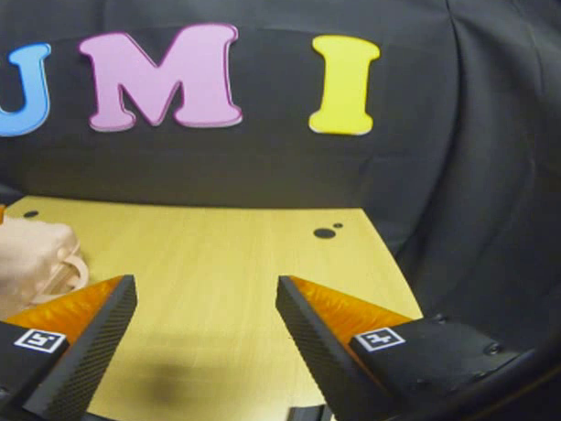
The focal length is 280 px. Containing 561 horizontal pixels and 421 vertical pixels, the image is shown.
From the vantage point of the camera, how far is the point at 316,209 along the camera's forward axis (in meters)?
0.807

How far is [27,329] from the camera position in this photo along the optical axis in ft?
0.179

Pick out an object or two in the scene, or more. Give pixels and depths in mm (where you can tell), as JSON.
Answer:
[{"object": "suitcase", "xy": [1, 275]}, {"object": "table", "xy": [207, 298], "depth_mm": 475}]

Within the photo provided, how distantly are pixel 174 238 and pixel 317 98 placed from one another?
1.659 ft

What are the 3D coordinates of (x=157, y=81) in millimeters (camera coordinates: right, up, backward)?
(-248, 319, -496)

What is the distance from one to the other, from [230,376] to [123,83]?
0.682 meters

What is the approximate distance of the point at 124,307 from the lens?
0.378 feet

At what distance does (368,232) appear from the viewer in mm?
730

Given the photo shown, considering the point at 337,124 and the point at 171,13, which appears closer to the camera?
the point at 171,13

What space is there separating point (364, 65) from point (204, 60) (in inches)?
14.76

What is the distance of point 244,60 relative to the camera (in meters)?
0.505

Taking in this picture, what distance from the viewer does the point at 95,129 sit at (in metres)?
0.538

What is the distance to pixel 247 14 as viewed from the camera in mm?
433

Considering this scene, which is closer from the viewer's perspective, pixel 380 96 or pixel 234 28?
pixel 234 28

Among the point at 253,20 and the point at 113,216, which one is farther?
the point at 113,216

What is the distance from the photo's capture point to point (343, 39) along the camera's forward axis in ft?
1.630

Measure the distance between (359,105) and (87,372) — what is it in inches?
27.56

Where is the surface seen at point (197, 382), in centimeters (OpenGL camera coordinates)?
(-9.2, -28.6, -30.9)
